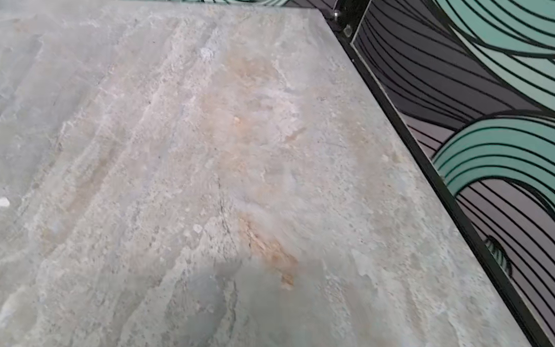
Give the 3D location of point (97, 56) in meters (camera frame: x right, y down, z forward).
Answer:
(-0.165, -0.100, 0.296)

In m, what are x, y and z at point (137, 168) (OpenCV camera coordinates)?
(-0.101, -0.003, 0.235)

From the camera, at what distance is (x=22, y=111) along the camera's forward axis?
0.24m

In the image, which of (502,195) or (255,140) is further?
(502,195)

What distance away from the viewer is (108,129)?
24.9 cm

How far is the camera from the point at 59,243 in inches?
7.34

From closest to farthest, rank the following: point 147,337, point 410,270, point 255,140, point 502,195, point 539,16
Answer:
point 147,337
point 410,270
point 255,140
point 539,16
point 502,195

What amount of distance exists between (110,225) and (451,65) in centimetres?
35.2

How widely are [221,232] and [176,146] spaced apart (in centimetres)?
7.7

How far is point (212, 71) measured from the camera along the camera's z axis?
326 millimetres

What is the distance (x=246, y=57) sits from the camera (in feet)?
1.16

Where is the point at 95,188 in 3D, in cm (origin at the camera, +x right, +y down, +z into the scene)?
(-12.3, 1.0, 21.5)

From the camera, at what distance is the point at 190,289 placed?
19.4cm

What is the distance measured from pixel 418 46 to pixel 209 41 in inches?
9.10

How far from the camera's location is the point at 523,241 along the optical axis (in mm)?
322

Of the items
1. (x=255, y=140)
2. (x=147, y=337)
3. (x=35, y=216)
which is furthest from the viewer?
(x=255, y=140)

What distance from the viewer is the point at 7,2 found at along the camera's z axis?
0.31 m

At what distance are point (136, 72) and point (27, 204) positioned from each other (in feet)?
0.49

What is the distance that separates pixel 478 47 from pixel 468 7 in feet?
0.13

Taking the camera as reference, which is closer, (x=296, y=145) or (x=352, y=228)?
(x=352, y=228)

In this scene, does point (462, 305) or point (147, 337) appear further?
point (462, 305)

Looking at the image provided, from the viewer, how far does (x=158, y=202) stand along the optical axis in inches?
8.77
